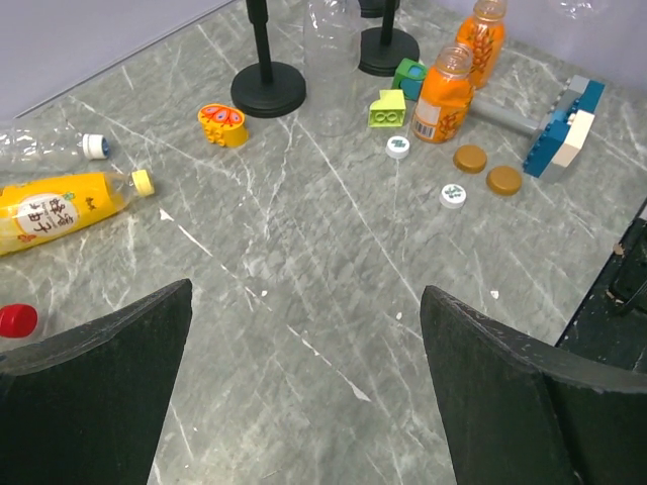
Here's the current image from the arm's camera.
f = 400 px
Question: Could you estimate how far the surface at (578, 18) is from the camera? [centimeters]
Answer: 60.0 cm.

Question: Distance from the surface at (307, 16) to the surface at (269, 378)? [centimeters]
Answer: 37.0 cm.

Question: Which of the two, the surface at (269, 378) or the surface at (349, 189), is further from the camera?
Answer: The surface at (349, 189).

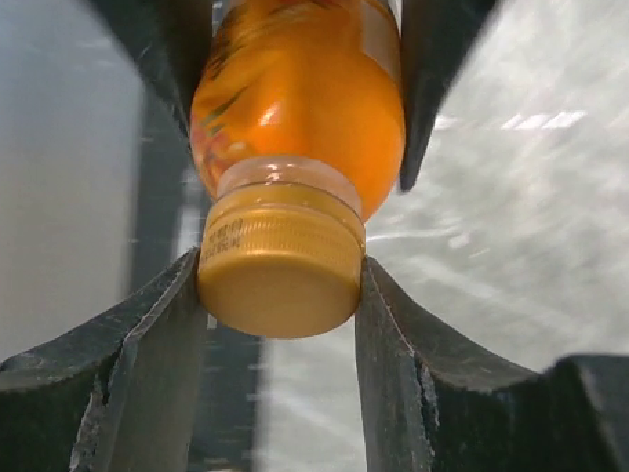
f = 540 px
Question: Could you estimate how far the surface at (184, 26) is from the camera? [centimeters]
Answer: 14.1 cm.

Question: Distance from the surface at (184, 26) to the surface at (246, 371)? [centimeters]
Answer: 29.7 cm.

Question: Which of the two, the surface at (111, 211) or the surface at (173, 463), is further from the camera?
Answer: The surface at (111, 211).

